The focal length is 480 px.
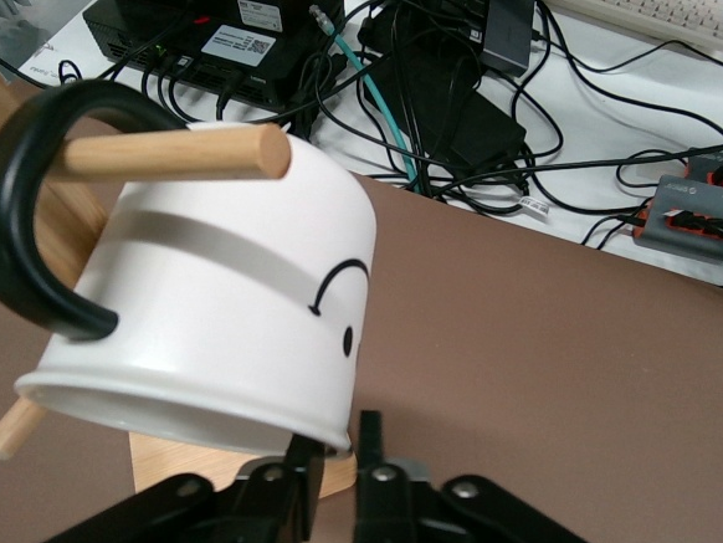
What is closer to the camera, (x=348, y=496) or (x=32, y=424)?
(x=32, y=424)

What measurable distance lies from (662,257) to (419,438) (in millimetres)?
306

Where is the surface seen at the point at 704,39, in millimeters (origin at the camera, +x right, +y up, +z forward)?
(433, 293, 596)

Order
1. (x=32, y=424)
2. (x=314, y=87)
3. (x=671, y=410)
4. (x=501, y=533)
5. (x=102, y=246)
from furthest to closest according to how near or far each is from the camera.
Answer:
(x=314, y=87) → (x=671, y=410) → (x=32, y=424) → (x=102, y=246) → (x=501, y=533)

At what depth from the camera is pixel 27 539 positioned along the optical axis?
0.35 meters

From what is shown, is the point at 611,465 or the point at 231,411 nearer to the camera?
the point at 231,411

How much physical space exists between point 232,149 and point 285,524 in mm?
77

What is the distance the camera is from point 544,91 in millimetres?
580

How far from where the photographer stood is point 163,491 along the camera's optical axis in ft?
0.36

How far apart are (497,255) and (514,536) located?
0.38m

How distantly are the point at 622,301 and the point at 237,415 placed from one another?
41.8 cm

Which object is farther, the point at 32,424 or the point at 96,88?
the point at 32,424

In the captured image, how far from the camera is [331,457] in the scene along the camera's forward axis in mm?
151

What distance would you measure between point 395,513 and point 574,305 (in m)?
0.39

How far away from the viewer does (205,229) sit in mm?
125

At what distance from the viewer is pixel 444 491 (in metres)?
0.12

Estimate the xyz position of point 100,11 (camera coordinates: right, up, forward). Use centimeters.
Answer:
(-30.8, 30.6, 57.0)

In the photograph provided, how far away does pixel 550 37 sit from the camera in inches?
24.52

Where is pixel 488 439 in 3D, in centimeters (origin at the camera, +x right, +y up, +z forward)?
(10.1, -13.3, 37.9)

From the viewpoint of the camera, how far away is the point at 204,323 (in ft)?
0.38

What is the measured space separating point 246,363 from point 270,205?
43mm

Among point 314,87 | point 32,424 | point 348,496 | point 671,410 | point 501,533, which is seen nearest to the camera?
point 501,533

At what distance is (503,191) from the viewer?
0.51 metres
